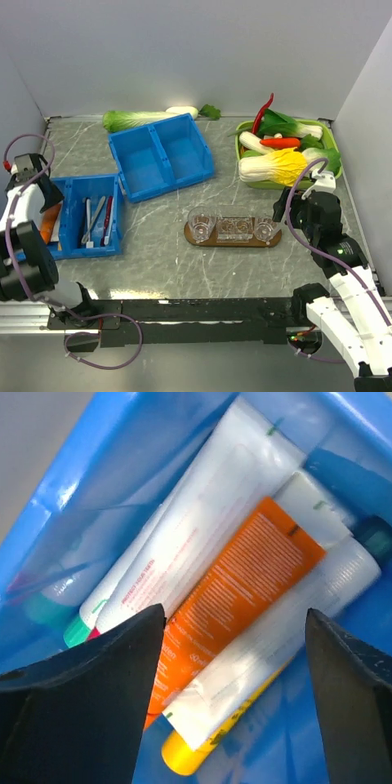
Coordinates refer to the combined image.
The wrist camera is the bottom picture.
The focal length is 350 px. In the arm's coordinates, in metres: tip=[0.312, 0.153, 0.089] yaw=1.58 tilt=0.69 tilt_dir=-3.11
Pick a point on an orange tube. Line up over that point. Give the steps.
Orange tube: at (232, 589)
Spot straight below the gripper: (238, 595)
Gap right in the image: about -0.003 m
Gap up in the image: about 0.004 m
Image right, in the arm's axes = (cos(yaw), sin(yaw)) = (cos(1.58), sin(1.58)) = (-0.009, 1.000)
Image up, in the arm's axes = (-sin(yaw), cos(yaw)) = (-1.000, -0.009)
Move = gap right * image right + gap up * image up = -0.003 * (-0.009, 1.000) + 0.004 * (-1.000, -0.009) = (-0.004, -0.003) m
New position = tip + move = (0.312, 0.153) + (-0.004, -0.003) = (0.308, 0.150) m
Length of the move = sqrt((-0.004)^2 + (-0.003)^2) = 0.005 m
Already lined up (within 0.02 m)? 0.005 < 0.02, so yes
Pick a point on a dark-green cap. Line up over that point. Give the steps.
Dark-green cap: at (379, 539)
Spot straight below the gripper: (238, 595)
Gap right in the image: about 0.075 m
Gap up in the image: about 0.029 m
Image right, in the arm's axes = (cos(yaw), sin(yaw)) = (cos(1.58), sin(1.58)) = (-0.009, 1.000)
Image up, in the arm's axes = (-sin(yaw), cos(yaw)) = (-1.000, -0.009)
Move = gap right * image right + gap up * image up = 0.075 * (-0.009, 1.000) + 0.029 * (-1.000, -0.009) = (-0.030, 0.075) m
New position = tip + move = (0.312, 0.153) + (-0.030, 0.075) = (0.282, 0.228) m
Length of the move = sqrt((-0.030)^2 + 0.075^2) = 0.081 m
Already lined up (within 0.02 m)? 0.081 >= 0.02, so no
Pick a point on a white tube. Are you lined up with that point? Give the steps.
White tube: at (179, 528)
Spot straight below the gripper: (238, 595)
Gap right in the image: about -0.029 m
Gap up in the image: about 0.035 m
Image right, in the arm's axes = (cos(yaw), sin(yaw)) = (cos(1.58), sin(1.58)) = (-0.009, 1.000)
Image up, in the arm's axes = (-sin(yaw), cos(yaw)) = (-1.000, -0.009)
Move = gap right * image right + gap up * image up = -0.029 * (-0.009, 1.000) + 0.035 * (-1.000, -0.009) = (-0.035, -0.029) m
New position = tip + move = (0.312, 0.153) + (-0.035, -0.029) = (0.277, 0.124) m
Length of the move = sqrt((-0.035)^2 + (-0.029)^2) = 0.045 m
Lined up (within 0.02 m)? 0.045 >= 0.02, so no
